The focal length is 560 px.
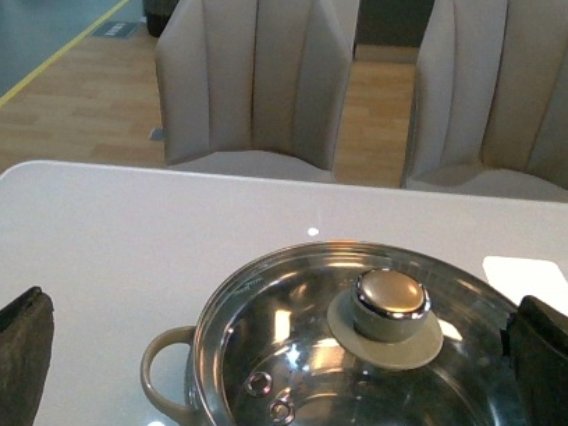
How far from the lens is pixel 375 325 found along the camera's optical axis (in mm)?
340

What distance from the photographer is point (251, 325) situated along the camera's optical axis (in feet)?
1.39

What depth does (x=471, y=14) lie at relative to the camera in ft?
4.49

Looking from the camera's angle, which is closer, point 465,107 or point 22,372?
point 22,372

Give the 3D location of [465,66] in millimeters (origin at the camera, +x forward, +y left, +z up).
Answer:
(1398, -443, 361)

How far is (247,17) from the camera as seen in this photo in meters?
1.41

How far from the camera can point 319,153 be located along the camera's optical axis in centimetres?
148.1

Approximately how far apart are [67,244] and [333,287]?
386mm

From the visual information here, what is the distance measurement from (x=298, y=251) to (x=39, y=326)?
36.7cm

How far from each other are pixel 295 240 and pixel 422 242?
0.541ft

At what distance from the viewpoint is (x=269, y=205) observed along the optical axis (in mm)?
788

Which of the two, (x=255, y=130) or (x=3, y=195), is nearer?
(x=3, y=195)

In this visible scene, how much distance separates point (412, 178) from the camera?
1.48 metres

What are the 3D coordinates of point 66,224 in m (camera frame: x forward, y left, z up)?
(0.716, 0.290, -0.016)

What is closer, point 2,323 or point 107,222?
point 2,323

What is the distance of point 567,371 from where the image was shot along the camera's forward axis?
0.294 ft

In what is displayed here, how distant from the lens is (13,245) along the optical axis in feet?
2.20

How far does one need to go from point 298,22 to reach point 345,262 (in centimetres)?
106.6

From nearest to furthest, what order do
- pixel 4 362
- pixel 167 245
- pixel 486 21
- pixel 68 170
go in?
pixel 4 362 < pixel 167 245 < pixel 68 170 < pixel 486 21

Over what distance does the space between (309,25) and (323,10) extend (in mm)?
50

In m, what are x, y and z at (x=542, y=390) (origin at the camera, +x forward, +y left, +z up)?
(0.096, -0.042, -0.029)

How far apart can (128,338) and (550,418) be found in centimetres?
51.9

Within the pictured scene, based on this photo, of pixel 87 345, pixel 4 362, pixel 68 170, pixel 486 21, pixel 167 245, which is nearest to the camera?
pixel 4 362
